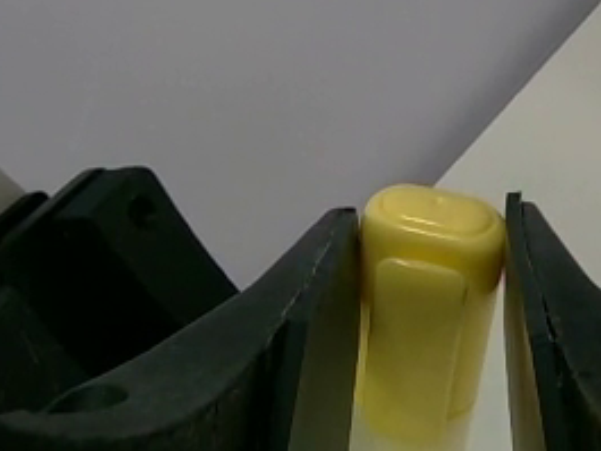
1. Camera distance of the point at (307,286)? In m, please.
0.110 m.
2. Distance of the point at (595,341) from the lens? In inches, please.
3.5 in.
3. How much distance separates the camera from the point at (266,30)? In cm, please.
60.1 cm.
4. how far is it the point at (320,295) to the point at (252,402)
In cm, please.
2.8 cm.
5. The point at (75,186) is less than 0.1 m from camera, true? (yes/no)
No.
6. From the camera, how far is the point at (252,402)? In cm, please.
8.0 cm.
